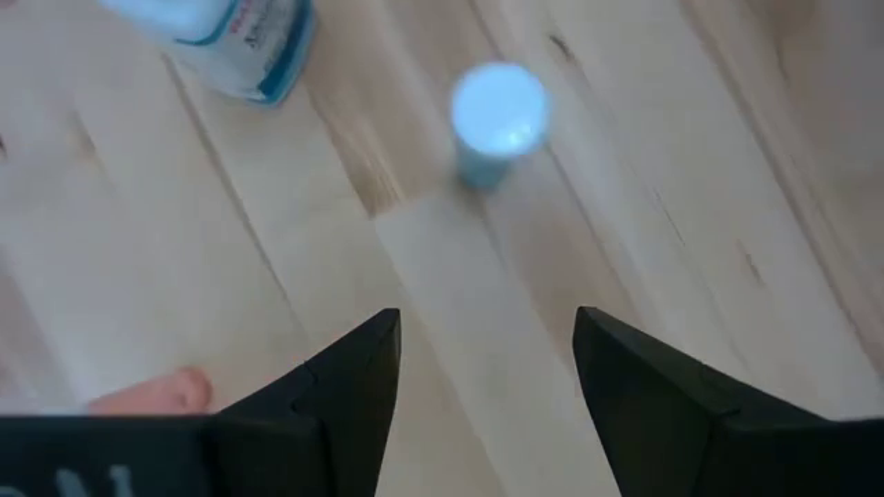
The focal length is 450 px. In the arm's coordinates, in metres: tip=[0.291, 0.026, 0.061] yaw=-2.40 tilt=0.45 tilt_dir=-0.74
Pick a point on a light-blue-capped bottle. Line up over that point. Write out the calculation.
Light-blue-capped bottle: at (497, 116)
Going straight down, the gripper lands at: (484, 314)
Error right in the picture ~ 0.002 m
Error up in the picture ~ 0.055 m
Picture right, in the arm's axes = (cos(yaw), sin(yaw)) = (cos(-2.40), sin(-2.40)) = (-0.737, -0.675)
Picture up, in the arm's axes = (-sin(yaw), cos(yaw)) = (0.675, -0.737)
Move = error right * picture right + error up * picture up = 0.002 * (-0.737, -0.675) + 0.055 * (0.675, -0.737) = (0.036, -0.042) m
New position = tip + move = (0.291, 0.026) + (0.036, -0.042) = (0.327, -0.016) m
Distance to move = sqrt(0.036**2 + (-0.042)**2) = 0.055 m
Lined up already (within 0.02 m)? 0.055 >= 0.02, so no
